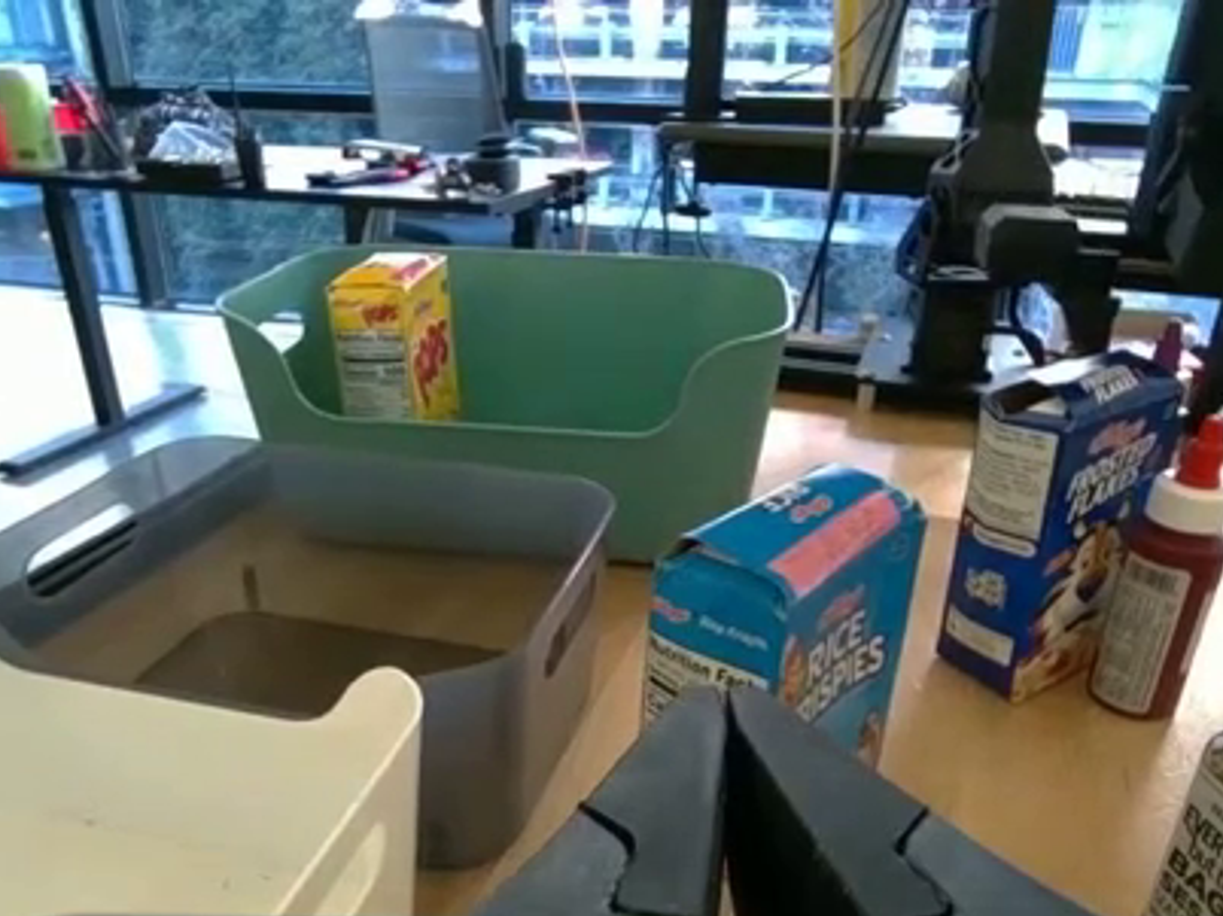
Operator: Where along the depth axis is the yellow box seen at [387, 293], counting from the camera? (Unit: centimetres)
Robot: Depth: 48.2 cm.
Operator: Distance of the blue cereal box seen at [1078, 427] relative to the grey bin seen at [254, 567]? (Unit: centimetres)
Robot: About 34.3 cm apart.
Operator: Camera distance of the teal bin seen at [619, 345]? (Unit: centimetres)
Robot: Somewhere near 59.2 cm.
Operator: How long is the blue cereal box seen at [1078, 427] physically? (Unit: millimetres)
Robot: Best guess, 133 mm.
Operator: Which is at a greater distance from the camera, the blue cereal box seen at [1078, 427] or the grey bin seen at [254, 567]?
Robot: That's the grey bin.
